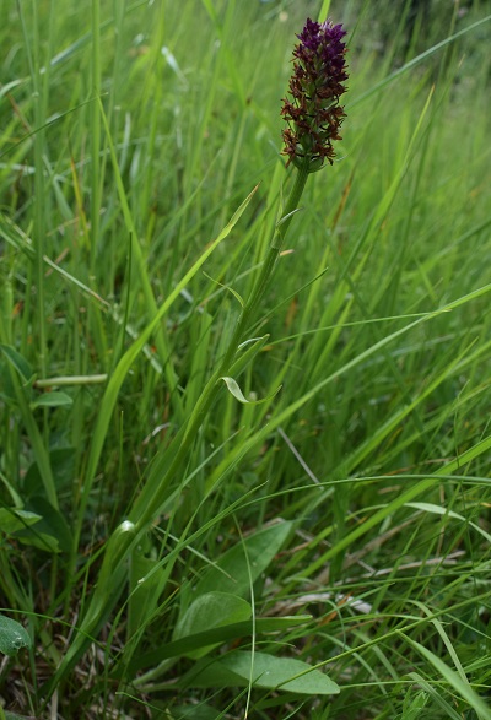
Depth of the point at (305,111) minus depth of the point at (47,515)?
around -9.9 cm
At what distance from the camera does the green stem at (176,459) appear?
around 36.7 cm
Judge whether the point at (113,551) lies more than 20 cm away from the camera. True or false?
true
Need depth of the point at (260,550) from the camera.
around 43.5 cm
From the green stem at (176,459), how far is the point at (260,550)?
around 8.3 cm
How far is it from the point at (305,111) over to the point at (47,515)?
around 18.6 cm
